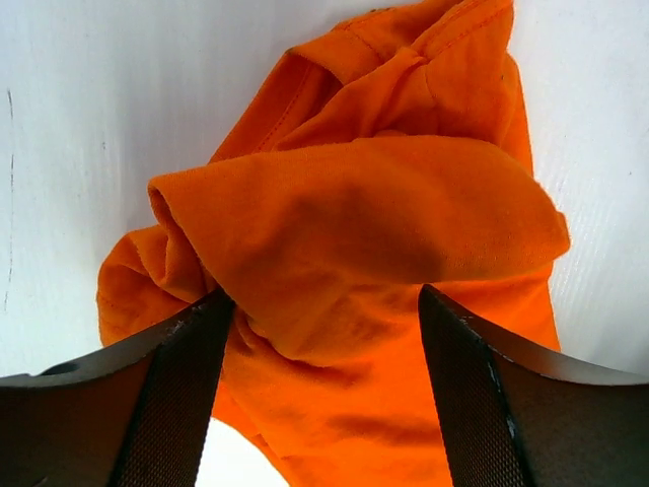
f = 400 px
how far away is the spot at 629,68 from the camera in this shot 17.0 cm
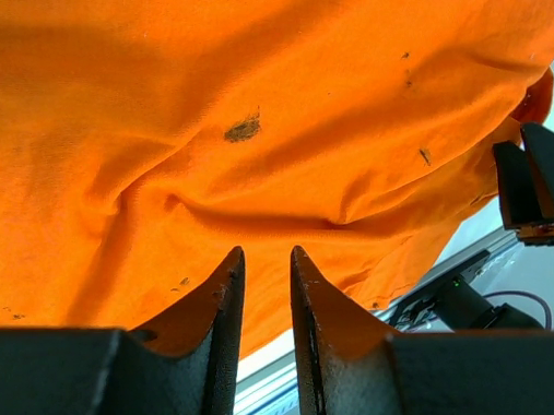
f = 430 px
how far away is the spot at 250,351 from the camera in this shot 35.5 cm
